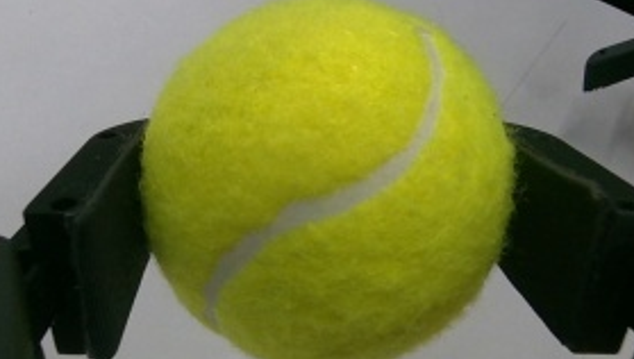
Which object, point column 96, row 251 or point column 528, row 341, has more distance to the camera?
point column 528, row 341
From where this photo was taken, how far away is the tennis ball at column 328, row 182?
7.4 cm
What depth would a depth sensor at the camera report for point column 135, row 328?
18.5 cm
How far into the scene is point column 205, row 339, counting from the camera?
18.8 cm
Can you tell me whether point column 146, row 3 or point column 516, row 235 is closer to the camera?
point column 516, row 235
Guess how far point column 12, row 173 is from the lens.
21.6 cm
